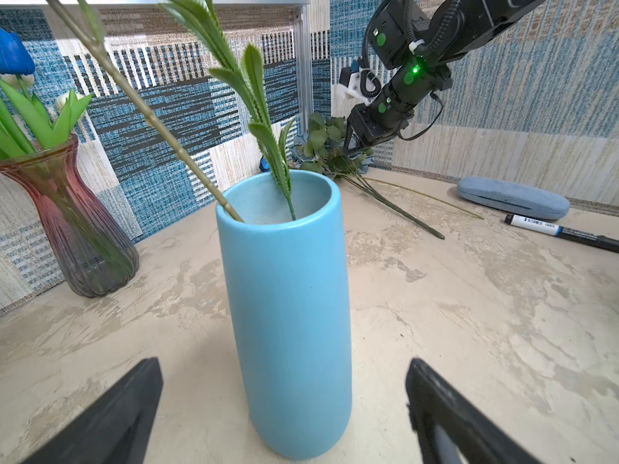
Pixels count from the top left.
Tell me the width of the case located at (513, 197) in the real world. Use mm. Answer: The case located at (513, 197): about 53 millimetres.
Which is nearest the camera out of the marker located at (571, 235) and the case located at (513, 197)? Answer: The marker, I think.
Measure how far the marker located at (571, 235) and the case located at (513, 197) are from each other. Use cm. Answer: It comes to 9.2 centimetres.
